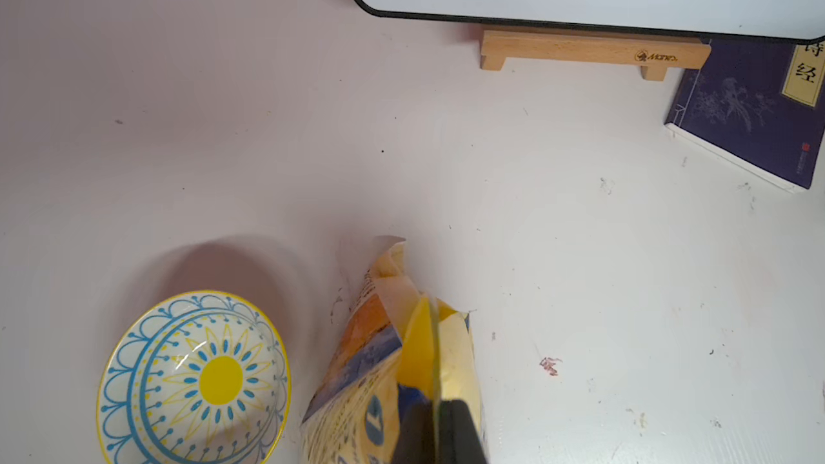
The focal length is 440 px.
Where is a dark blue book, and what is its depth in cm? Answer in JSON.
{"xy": [753, 104], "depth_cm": 40.7}
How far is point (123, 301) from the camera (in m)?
0.341
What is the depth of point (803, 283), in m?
0.378
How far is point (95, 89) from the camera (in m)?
0.381
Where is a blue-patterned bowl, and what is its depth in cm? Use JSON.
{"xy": [194, 392], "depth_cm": 31.9}
